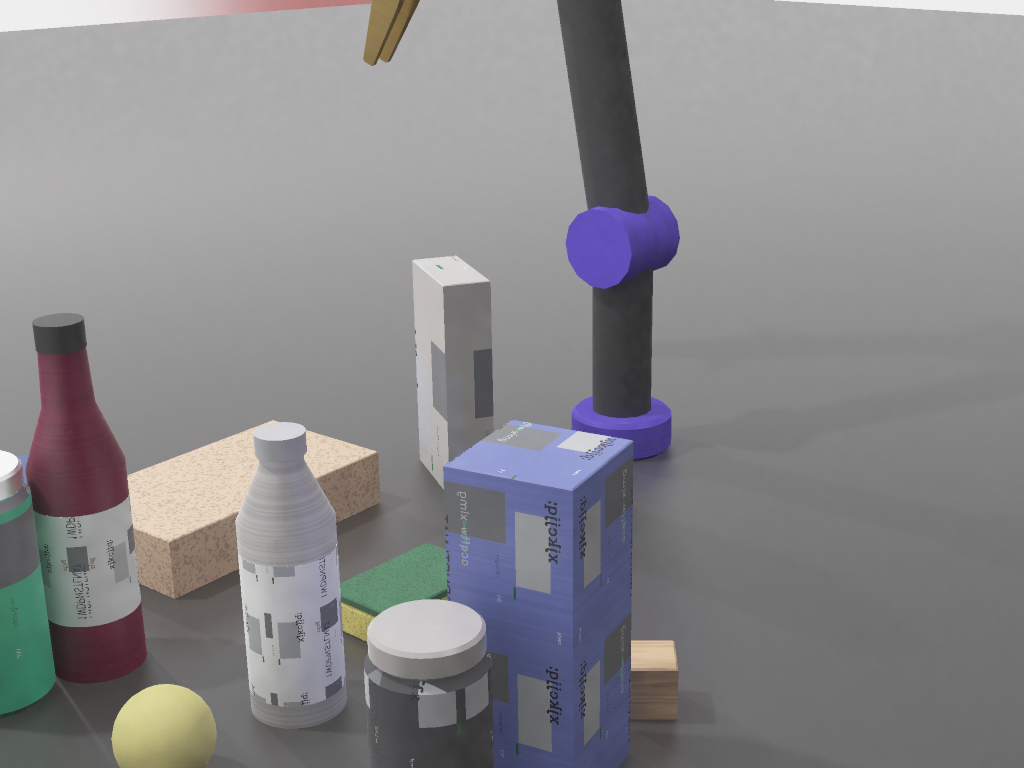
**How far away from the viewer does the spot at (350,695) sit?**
89.9 cm

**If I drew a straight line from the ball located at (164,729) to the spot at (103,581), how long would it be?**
15.0 cm

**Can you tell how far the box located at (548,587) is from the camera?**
73.4 cm

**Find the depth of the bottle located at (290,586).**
83.5 cm

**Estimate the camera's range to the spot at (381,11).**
131.7 cm

